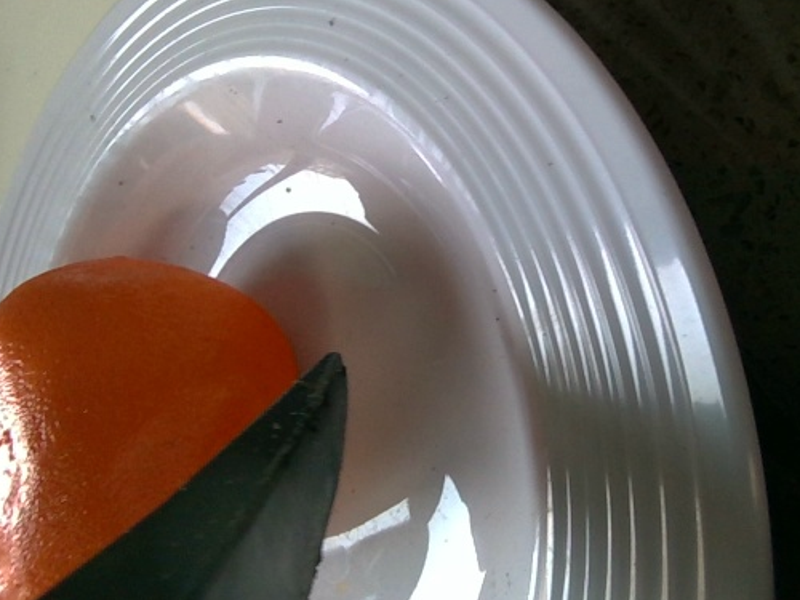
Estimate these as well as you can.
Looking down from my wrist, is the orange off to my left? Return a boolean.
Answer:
True
